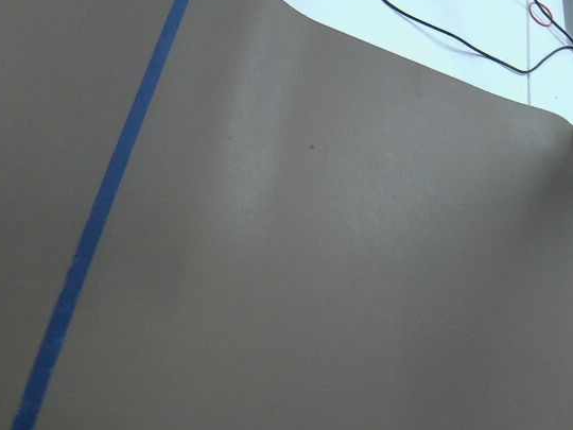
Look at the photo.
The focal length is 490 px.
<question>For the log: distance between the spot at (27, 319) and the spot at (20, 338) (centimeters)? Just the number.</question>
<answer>1</answer>
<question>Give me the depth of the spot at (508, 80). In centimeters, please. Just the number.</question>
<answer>61</answer>
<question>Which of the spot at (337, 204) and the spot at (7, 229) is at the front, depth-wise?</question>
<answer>spot at (7, 229)</answer>
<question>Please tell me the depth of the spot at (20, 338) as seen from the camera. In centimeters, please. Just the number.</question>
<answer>26</answer>
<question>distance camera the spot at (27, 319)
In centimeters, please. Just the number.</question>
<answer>26</answer>
